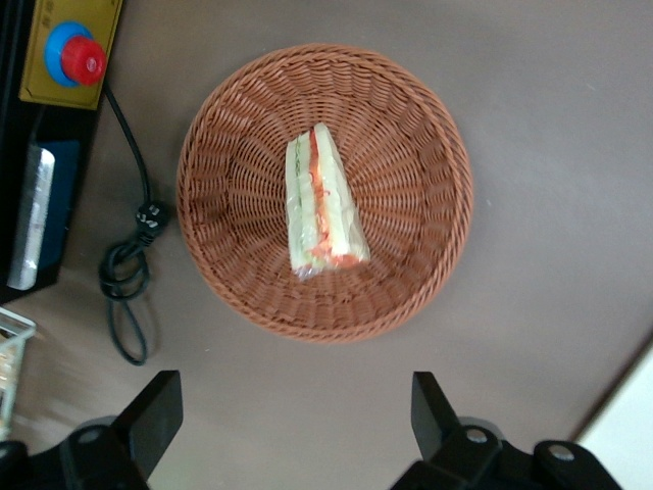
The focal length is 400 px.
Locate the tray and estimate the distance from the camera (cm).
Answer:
[628,440], 45.9 cm

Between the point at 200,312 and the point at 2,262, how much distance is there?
0.20m

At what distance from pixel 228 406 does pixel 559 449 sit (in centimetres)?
50.1

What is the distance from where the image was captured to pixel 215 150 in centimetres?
40.8

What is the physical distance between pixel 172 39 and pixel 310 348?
0.38 metres

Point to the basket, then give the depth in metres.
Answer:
(429, 256), 0.398 metres

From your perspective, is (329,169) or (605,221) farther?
(605,221)

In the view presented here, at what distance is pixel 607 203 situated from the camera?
40.0 cm

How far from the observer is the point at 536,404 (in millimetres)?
467

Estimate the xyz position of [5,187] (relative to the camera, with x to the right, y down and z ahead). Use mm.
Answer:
(-293, -57, 357)

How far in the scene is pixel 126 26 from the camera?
420 mm

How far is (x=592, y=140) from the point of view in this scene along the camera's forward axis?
1.271 feet

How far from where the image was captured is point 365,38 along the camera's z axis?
0.39m

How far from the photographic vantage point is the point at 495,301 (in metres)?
0.44

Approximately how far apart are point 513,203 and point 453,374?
0.690 feet

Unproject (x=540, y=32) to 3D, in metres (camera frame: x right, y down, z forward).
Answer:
(0.199, -0.206, 0.371)

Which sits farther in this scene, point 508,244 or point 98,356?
point 98,356

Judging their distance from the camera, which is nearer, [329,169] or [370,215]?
[329,169]

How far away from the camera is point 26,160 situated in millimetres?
365

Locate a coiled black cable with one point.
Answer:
(128, 265)
